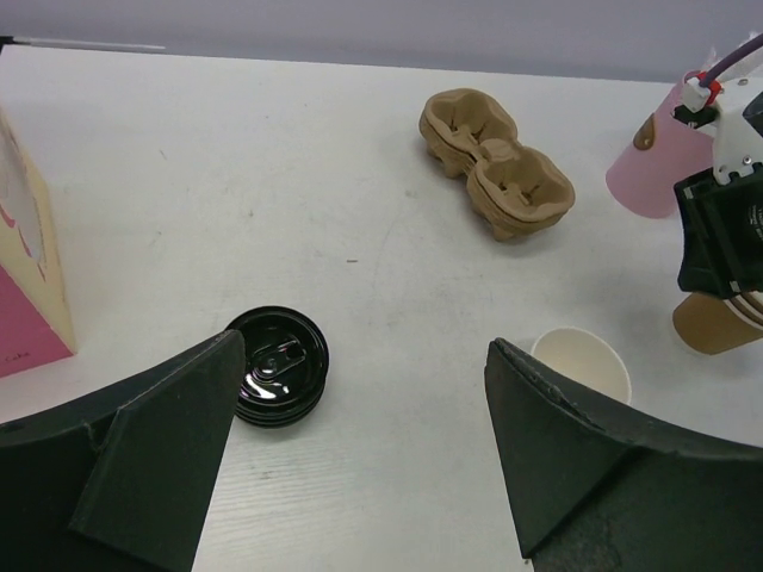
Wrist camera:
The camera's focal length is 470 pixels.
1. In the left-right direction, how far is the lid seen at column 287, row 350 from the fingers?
The lateral offset of the lid seen at column 287, row 350 from the gripper fingertips is 73 mm left.
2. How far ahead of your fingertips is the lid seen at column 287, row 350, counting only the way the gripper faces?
The axial distance from the jaws to the lid seen at column 287, row 350 is 127 mm.
